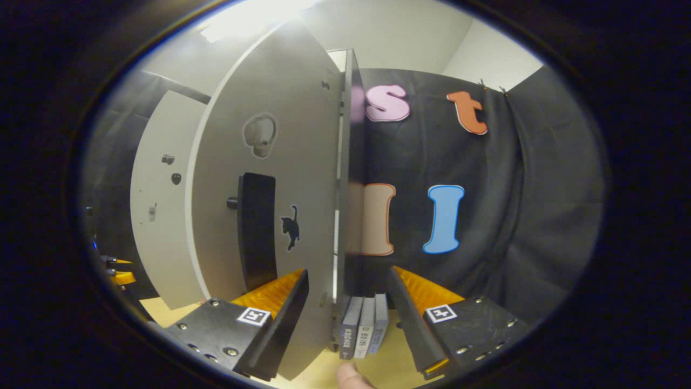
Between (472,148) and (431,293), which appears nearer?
(431,293)

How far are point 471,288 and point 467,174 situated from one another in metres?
0.607

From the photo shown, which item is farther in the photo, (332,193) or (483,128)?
(483,128)

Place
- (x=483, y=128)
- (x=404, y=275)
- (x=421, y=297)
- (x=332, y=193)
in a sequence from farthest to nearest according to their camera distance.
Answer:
1. (x=483, y=128)
2. (x=332, y=193)
3. (x=404, y=275)
4. (x=421, y=297)

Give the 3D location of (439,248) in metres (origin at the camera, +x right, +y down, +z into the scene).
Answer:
(0.376, 0.229, 0.599)

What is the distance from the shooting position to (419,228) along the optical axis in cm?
61.4

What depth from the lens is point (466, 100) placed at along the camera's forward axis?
1.731ft

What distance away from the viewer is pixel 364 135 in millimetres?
566

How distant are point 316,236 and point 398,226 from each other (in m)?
0.448

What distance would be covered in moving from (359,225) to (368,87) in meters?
0.679

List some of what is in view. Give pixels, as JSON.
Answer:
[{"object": "small cat sticker", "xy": [291, 233]}, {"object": "black vertical handle", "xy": [256, 232]}]

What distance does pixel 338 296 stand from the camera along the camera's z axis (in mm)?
312

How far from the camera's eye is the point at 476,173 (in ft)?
1.796

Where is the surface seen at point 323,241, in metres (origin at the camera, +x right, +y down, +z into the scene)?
(-0.039, 0.081, 0.279)

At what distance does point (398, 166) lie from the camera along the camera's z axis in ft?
2.034

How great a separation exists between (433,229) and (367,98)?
682mm

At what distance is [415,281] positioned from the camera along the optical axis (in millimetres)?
108

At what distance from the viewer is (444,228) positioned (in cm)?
59.3
